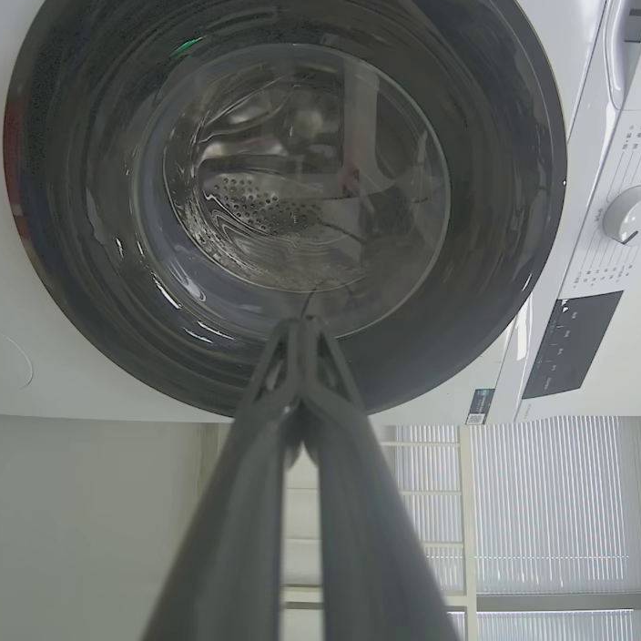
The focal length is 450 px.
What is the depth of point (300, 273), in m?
0.529
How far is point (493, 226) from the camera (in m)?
0.410
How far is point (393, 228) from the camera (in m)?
0.467
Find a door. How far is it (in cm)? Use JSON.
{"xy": [49, 196], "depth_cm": 39.1}
